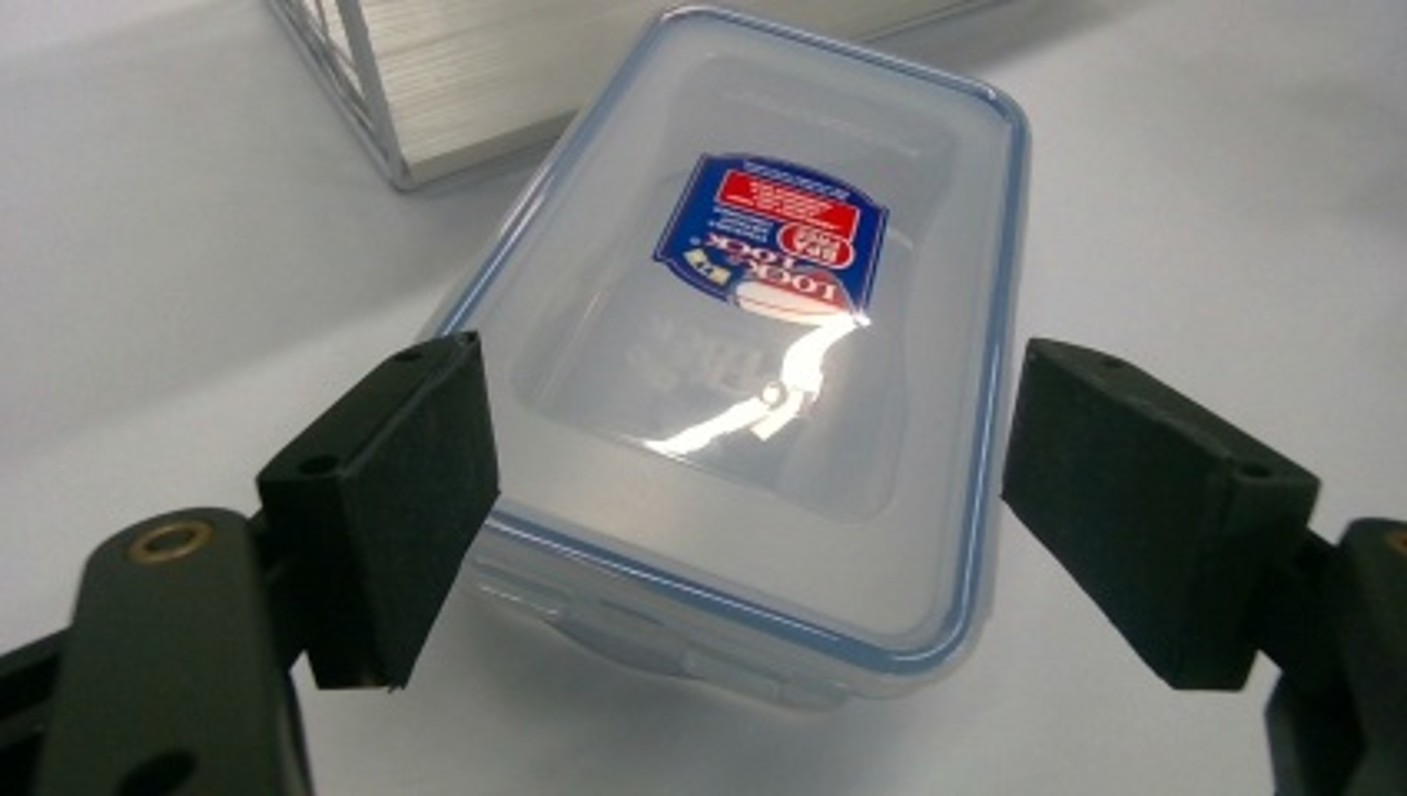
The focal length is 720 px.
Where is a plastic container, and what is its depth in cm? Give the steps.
Location: (735, 303)
Endpoints: (444, 316), (1000, 388)
Apparent size = √((1000 − 444)² + (388 − 316)²) = 561 px
Physical size ≈ 12.1 cm
Depth = focal length × physical size / apparent size = 720 × 12.1 / 561 = 15.5 cm
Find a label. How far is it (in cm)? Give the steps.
Location: (774, 237)
Endpoints: (675, 214), (878, 265)
Apparent size = √((878 − 675)² + (265 − 214)²) = 209 px
Physical size ≈ 5.0 cm
Depth = focal length × physical size / apparent size = 720 × 5.0 / 209 = 17.2 cm
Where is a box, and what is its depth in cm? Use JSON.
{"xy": [462, 77], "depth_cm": 28.9}
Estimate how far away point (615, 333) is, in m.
0.15
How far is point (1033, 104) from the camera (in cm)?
34.2
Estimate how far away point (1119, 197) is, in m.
0.31
